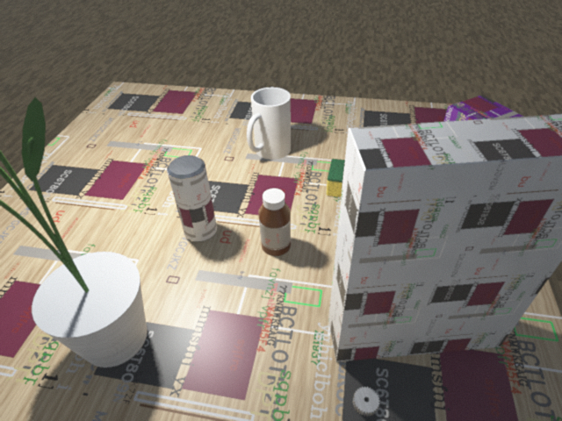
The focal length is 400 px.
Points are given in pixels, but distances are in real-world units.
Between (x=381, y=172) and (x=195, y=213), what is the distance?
360 mm

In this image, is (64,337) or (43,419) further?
(43,419)

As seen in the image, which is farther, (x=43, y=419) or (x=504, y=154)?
(x=43, y=419)

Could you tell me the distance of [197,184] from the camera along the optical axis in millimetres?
558

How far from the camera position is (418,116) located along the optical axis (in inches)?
35.08

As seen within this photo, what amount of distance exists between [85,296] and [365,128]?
0.34m

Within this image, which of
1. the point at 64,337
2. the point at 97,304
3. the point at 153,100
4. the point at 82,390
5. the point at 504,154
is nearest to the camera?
the point at 504,154

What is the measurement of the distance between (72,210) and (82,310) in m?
0.32

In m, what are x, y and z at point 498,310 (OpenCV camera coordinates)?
(0.234, 0.108, 0.436)

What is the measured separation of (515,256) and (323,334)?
0.802ft

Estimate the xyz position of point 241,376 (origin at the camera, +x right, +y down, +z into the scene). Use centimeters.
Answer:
(-4.7, 19.7, 47.8)

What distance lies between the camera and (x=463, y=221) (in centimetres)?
33.3

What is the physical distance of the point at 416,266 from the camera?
1.212 ft

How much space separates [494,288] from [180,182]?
0.40m

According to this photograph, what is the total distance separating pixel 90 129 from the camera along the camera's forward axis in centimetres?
88.5

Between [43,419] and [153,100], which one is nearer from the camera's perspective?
[43,419]

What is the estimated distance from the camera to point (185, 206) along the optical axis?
0.58 m

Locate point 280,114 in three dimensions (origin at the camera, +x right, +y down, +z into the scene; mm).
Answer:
(-1, -172, 725)

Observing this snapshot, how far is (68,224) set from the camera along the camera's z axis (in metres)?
0.67

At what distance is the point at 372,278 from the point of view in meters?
0.38

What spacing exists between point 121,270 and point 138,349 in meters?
0.11

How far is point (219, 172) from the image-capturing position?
0.76 meters

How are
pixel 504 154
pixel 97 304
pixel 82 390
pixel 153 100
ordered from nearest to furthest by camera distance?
pixel 504 154, pixel 97 304, pixel 82 390, pixel 153 100
